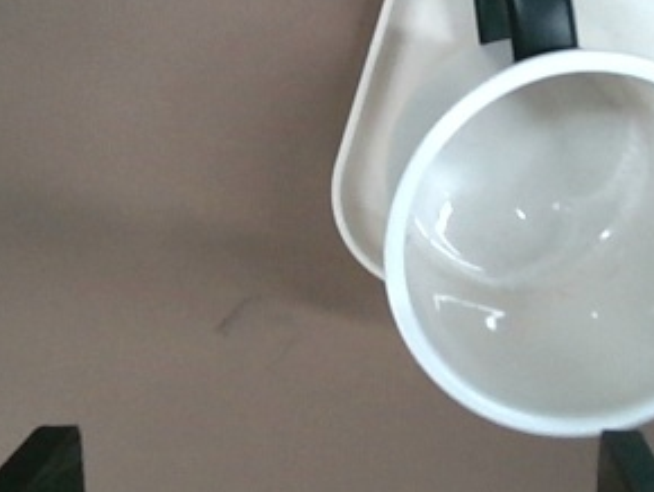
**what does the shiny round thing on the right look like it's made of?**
maybe glazed ceramic or enamel

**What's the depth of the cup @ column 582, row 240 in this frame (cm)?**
28.9 cm

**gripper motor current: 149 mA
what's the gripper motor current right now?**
149 mA

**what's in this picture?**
a round white container with a pale tray partly under it sits on a brownish surface, with dark gripper fingers at the bottom corners.

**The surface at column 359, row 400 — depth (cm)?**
31.5 cm

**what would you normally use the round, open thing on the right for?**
it's normally used for holding food or liquid.

